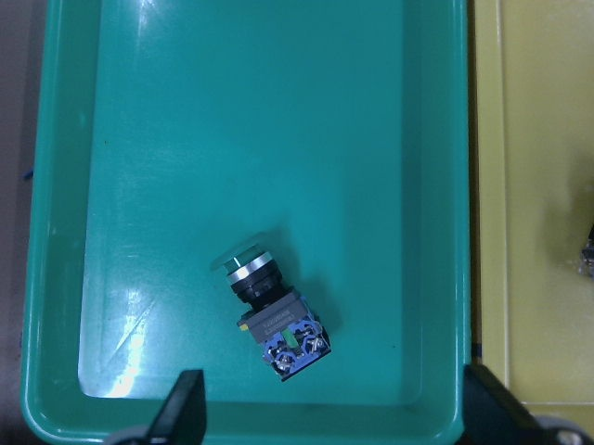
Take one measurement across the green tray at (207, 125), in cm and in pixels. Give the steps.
True size ≈ 24.6 cm
Edge pixels: (32, 222), (468, 222)
Size in pixels = 468 − 32 = 436 px
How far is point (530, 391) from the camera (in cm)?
26.0
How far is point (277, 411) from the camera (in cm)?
25.9
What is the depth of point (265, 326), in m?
0.237
